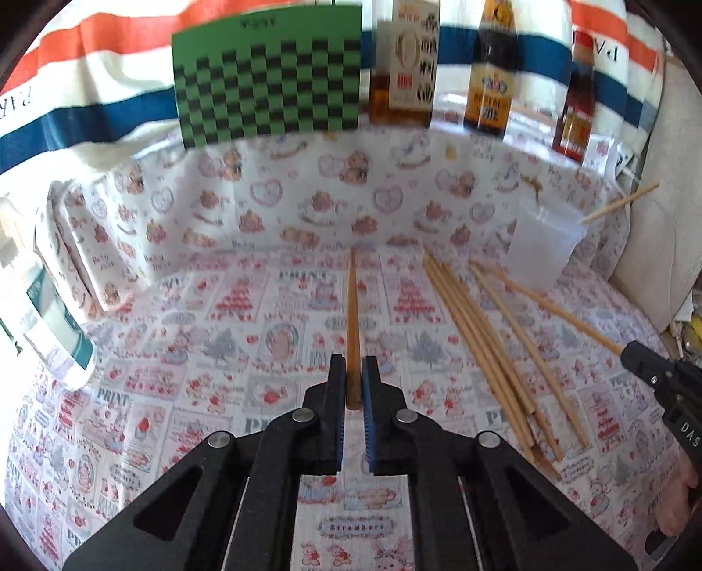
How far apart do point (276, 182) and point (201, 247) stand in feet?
0.443

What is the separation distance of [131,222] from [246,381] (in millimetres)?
264

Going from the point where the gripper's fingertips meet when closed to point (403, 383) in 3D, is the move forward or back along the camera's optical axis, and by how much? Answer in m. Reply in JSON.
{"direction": "forward", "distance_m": 0.064}

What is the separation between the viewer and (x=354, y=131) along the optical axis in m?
0.235

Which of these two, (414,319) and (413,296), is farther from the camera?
(413,296)

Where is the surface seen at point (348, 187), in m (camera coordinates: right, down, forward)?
(-0.001, -0.113, 0.272)

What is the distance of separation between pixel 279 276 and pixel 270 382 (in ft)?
0.418

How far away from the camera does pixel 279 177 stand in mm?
257

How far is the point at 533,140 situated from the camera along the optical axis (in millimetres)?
324

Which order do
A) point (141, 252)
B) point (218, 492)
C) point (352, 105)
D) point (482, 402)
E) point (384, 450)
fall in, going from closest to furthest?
point (218, 492) < point (384, 450) < point (482, 402) < point (352, 105) < point (141, 252)

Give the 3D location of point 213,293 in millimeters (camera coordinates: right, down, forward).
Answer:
(-145, 0, 263)

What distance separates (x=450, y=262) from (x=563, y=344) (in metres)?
0.169

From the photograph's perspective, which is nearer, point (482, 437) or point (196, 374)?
point (482, 437)

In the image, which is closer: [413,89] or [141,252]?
[413,89]

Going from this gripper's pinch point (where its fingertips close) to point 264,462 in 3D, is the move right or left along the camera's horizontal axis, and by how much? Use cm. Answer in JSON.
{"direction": "left", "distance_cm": 2.2}

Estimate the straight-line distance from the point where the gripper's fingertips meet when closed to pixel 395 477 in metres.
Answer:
0.087

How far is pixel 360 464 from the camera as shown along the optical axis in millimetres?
147

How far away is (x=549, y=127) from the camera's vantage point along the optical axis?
1.074ft

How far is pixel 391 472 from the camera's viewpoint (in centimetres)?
6.7

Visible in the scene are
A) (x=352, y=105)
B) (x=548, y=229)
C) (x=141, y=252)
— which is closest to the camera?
(x=352, y=105)

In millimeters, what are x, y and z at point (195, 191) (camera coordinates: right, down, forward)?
(-174, -115, 253)

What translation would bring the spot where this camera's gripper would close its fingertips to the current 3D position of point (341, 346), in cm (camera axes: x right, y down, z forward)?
(-0.7, 0.9, 8.9)

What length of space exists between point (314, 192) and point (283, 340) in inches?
6.19

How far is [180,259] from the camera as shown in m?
0.310

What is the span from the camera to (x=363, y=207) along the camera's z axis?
0.955ft

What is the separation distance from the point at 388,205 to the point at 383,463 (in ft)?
0.892

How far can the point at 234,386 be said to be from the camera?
18.6 centimetres
